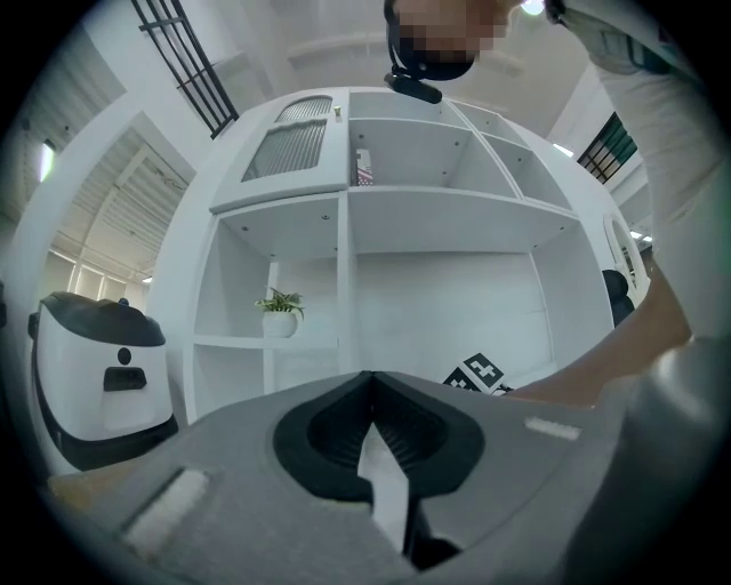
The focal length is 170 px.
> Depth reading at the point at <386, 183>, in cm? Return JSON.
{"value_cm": 61.8}
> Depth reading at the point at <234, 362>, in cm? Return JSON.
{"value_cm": 33.1}
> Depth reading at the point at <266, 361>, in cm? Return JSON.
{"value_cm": 48.6}
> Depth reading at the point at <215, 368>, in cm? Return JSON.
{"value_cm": 26.5}
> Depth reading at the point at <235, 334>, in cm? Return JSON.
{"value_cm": 32.4}
